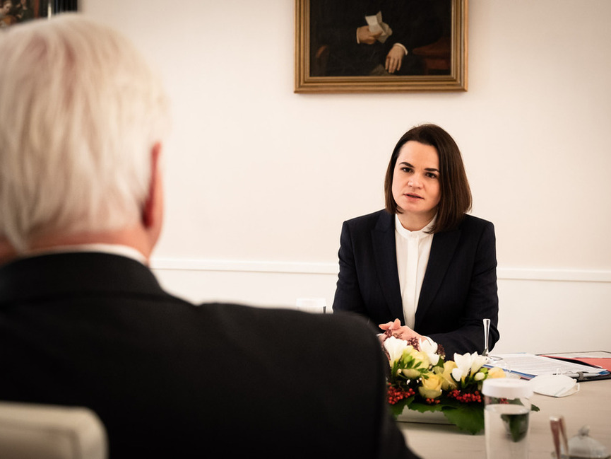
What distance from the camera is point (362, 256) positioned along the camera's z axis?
2.93 metres

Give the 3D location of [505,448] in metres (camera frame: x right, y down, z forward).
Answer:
(0.38, 0.42, 1.27)

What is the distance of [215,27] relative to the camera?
438cm

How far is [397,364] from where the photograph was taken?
1.66m

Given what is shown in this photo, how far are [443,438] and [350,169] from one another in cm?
286

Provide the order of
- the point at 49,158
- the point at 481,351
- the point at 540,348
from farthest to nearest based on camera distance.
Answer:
1. the point at 540,348
2. the point at 481,351
3. the point at 49,158

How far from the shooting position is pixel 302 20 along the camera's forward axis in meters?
4.17

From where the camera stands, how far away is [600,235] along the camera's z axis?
398 centimetres

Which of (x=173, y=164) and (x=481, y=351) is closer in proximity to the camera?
(x=481, y=351)

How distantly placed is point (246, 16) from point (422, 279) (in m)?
2.35

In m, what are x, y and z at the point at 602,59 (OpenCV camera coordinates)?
(1.78, -1.02, 3.98)

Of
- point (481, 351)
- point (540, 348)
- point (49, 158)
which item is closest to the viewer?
point (49, 158)

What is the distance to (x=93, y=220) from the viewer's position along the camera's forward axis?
2.51ft

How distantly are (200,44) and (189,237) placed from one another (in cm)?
128

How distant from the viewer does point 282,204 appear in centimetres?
433

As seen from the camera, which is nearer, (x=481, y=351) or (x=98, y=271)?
(x=98, y=271)

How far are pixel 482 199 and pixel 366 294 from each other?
155 centimetres

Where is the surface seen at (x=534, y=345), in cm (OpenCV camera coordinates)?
(138, 70, 402)

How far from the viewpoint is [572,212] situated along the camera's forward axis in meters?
4.01

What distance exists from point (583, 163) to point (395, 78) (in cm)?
125

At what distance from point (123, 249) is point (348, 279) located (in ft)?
7.22

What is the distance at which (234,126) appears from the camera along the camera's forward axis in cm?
436

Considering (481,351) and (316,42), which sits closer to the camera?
(481,351)
